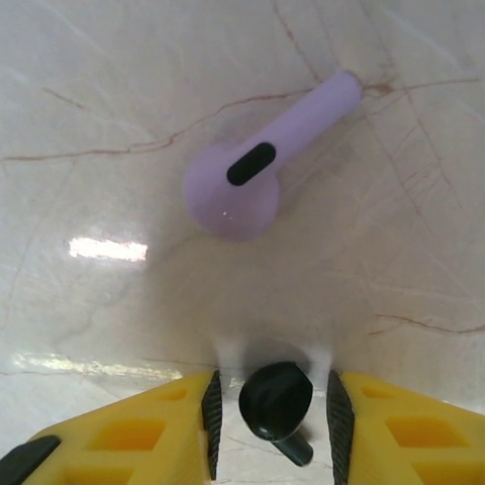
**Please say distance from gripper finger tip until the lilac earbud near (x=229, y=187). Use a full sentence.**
The separation between the fingertips and the lilac earbud near (x=229, y=187) measures 2.2 inches.

